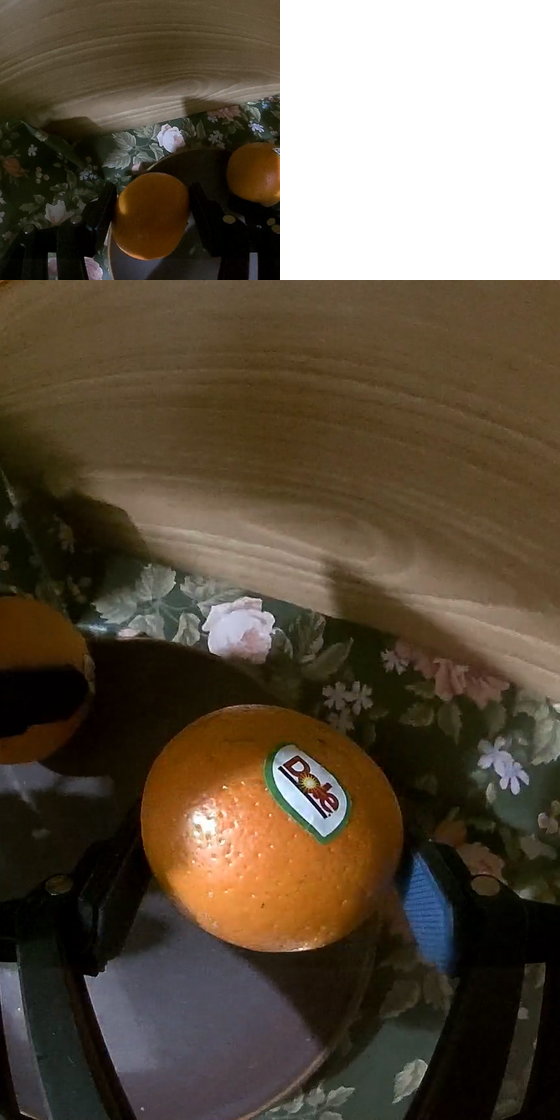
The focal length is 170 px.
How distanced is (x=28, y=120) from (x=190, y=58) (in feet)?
0.59

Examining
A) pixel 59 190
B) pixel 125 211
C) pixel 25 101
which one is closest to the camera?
pixel 125 211

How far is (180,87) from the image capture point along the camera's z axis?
0.607 feet

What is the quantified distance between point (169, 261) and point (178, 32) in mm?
203

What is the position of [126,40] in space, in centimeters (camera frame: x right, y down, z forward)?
(-1.3, -8.4, 12.6)

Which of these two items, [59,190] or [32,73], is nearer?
[32,73]

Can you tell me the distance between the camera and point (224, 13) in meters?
0.12

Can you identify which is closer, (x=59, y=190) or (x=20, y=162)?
(x=20, y=162)

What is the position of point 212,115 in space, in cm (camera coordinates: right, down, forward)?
(10.1, -3.5, 22.2)

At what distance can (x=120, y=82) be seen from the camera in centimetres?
15.8

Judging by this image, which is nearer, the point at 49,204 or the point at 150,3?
the point at 150,3

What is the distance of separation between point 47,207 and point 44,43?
0.16 metres

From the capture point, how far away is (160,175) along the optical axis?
107 millimetres

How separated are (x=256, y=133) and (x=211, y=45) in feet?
0.45

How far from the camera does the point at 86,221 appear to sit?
0.07 m

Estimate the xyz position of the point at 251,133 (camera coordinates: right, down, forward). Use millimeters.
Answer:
(153, -10, 198)

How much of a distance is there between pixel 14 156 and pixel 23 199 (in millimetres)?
37

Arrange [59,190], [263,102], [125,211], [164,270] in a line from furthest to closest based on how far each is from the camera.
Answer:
[263,102] > [59,190] > [164,270] > [125,211]

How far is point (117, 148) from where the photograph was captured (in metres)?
0.18

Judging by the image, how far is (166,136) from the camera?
19.3 cm

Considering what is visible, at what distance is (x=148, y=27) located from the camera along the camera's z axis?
121mm

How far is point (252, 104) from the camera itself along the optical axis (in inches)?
9.36
